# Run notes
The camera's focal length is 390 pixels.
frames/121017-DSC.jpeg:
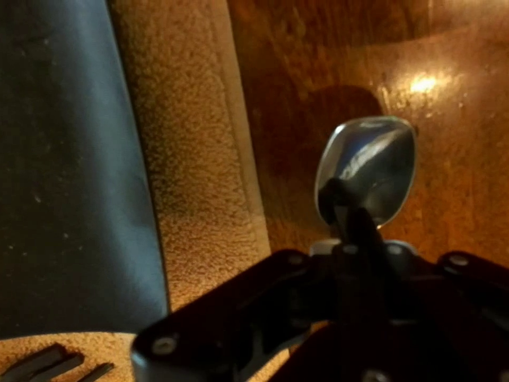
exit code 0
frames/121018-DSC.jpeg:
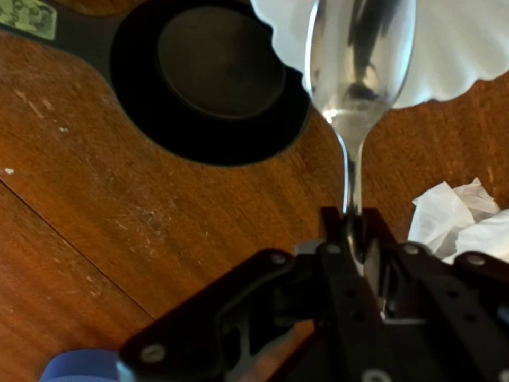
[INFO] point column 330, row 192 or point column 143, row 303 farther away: point column 143, row 303
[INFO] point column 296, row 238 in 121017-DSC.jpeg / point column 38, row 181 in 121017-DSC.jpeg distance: 10.6 cm
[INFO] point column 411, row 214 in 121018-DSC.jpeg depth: 26.9 cm
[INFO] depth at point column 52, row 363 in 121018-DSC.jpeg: 36.4 cm
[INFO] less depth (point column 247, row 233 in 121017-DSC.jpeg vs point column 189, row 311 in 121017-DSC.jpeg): point column 189, row 311 in 121017-DSC.jpeg
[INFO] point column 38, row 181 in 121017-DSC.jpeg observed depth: 14.4 cm
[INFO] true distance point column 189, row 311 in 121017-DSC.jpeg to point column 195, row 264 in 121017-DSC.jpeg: 8.7 cm
